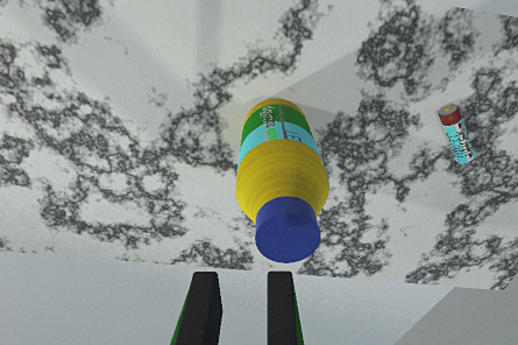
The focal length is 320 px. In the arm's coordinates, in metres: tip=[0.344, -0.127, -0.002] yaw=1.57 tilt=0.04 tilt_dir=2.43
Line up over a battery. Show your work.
Battery: pixel (456, 133)
Where the gripper would land: (248, 206)
Gap right in the image: about 0.161 m
Gap up in the image: about -0.001 m
Image right, in the arm's axes = (cos(yaw), sin(yaw)) = (cos(1.57), sin(1.57)) = (0.001, 1.000)
Image up, in the arm's axes = (-sin(yaw), cos(yaw)) = (-1.000, 0.001)
Move = gap right * image right + gap up * image up = 0.161 * (0.001, 1.000) + (-0.001) * (-1.000, 0.001) = (0.001, 0.161) m
Target = tip + move = (0.344, -0.127) + (0.001, 0.161) = (0.345, 0.034) m
Length of the move = sqrt(0.001^2 + 0.161^2) = 0.161 m
Lined up already (within 0.02 m)? 0.161 >= 0.02, so no
